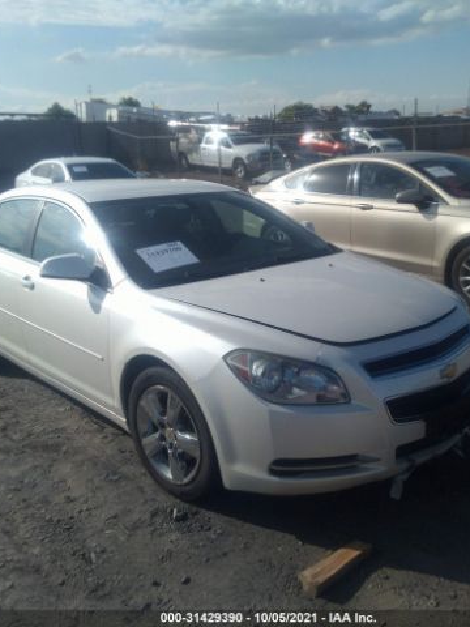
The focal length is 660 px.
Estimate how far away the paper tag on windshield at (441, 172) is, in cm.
741.4
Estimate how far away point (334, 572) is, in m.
2.88
